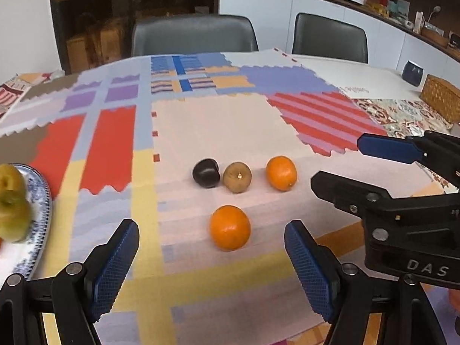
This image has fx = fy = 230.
[request] To slide the blue-patterned plate near [41, 204] to the horizontal centre of the photo, which way should it move, right or left?
[reply] Right
[request] If I pad the canvas so the blue-patterned plate near [41, 204] ends up centred, which side needs no padding, left or right?
[reply] Right
